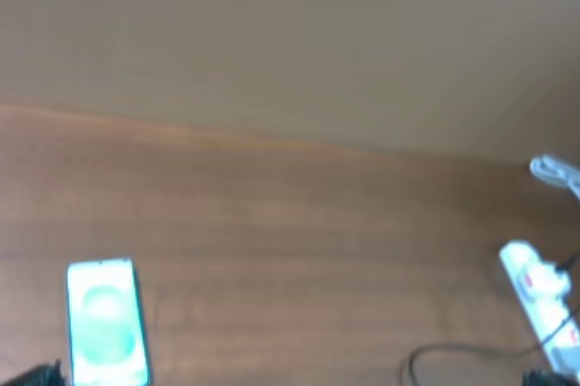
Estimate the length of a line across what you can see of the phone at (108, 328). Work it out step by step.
True span ≈ 7.0 cm
Endpoints: (69, 332), (142, 325)
Span in the image = sqrt((142 - 69)^2 + (332 - 325)^2) = 73 px
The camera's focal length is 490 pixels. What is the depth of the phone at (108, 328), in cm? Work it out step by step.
Depth = focal length * true span / span in the image = 490 * 7.0 / 73 = 47.0 cm
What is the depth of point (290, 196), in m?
0.712
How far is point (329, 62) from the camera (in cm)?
69.2
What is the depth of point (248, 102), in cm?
72.5
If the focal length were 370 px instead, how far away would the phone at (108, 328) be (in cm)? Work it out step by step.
Depth = focal length * true span / span in the image = 370 * 7.0 / 73 = 35.5 cm
